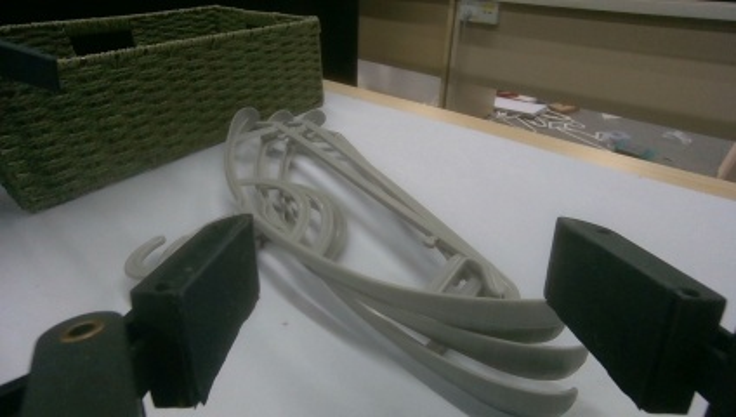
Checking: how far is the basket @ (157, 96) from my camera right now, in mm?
384

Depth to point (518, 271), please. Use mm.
278

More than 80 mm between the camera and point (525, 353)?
yep

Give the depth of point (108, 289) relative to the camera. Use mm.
266

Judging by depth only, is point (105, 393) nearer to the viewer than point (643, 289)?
yep

